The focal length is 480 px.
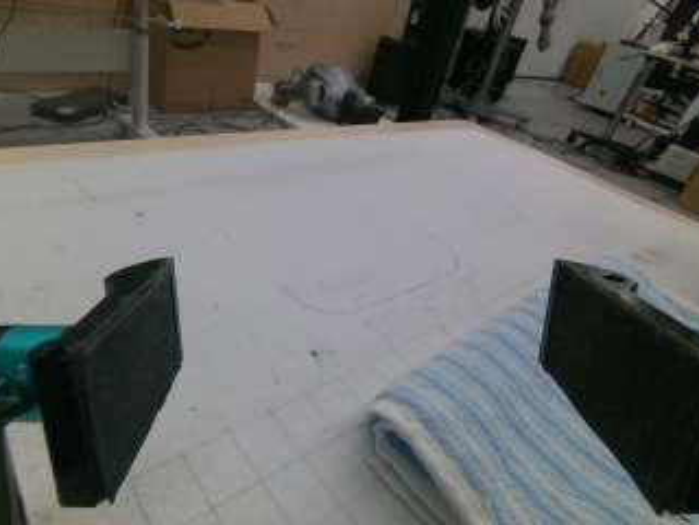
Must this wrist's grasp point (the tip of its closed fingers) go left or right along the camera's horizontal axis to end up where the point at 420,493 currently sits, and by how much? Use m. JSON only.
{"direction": "right", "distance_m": 0.025}

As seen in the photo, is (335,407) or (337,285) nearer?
(335,407)

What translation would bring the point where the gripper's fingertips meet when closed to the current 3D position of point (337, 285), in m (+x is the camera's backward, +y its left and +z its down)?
(-0.173, 0.009, 0.006)

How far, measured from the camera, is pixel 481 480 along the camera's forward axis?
18.9cm

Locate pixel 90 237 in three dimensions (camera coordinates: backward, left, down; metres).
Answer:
(-0.267, 0.152, -0.015)

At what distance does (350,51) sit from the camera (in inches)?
120.91

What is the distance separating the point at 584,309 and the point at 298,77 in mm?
2804

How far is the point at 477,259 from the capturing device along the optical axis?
358 millimetres

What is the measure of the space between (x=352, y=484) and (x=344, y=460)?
0.033 feet

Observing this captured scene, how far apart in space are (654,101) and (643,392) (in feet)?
14.729

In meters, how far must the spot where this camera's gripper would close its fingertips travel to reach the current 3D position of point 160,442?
0.111

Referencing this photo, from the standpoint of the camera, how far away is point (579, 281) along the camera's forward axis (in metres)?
0.092

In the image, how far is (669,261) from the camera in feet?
1.432

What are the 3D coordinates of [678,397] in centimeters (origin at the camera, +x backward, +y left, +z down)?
(-6.8, -4.5, 1.9)

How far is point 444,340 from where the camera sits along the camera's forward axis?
267 mm

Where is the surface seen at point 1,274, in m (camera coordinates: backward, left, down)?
(-0.223, 0.174, 0.006)

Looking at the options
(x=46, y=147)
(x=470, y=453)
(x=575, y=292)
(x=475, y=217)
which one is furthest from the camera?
(x=475, y=217)

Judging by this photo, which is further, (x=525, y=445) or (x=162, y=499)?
(x=525, y=445)

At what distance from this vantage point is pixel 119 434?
7.0cm

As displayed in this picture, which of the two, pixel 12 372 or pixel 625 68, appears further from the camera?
pixel 625 68

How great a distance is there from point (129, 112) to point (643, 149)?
3.266 meters

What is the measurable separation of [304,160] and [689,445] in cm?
40.3

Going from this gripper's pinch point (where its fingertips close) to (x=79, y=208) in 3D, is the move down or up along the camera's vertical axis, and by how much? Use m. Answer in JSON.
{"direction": "up", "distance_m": 0.041}

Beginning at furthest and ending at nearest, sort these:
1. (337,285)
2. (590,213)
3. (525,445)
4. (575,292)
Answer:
(590,213) > (337,285) > (525,445) > (575,292)

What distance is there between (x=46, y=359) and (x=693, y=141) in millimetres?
3987

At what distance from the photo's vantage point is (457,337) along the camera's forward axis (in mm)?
271

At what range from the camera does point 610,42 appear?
14.689 feet
